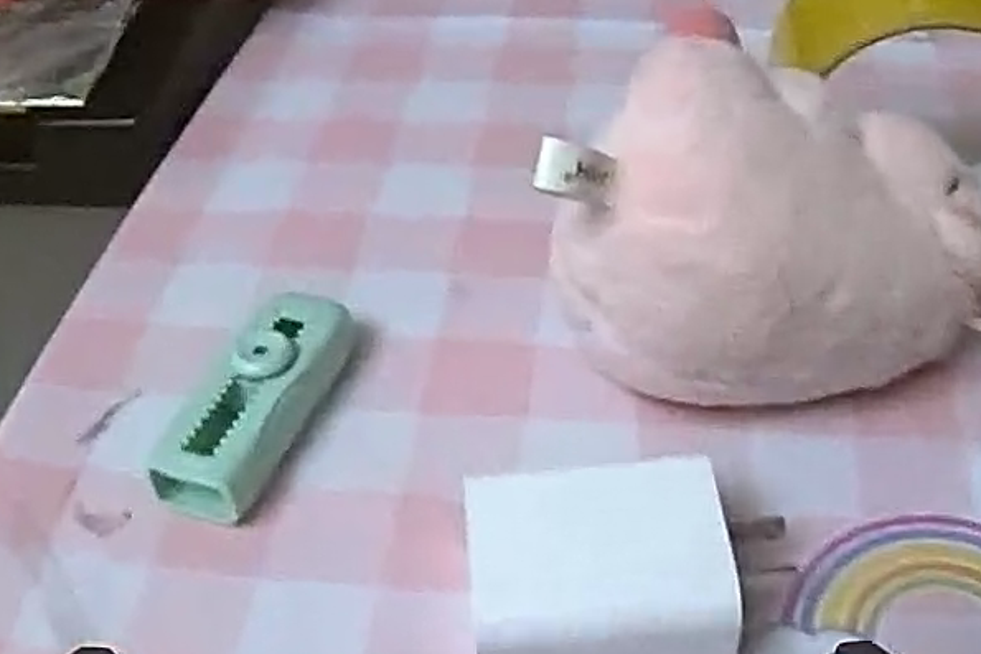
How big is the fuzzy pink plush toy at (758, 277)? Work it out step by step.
True span ~ 8.0 cm
Edges: (690, 403), (850, 108)
Apparent span = sqrt((850 - 690)**2 + (403 - 108)**2) = 336 px
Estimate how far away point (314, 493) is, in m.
0.290
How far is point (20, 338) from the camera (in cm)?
106.7
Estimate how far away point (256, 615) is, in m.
0.264
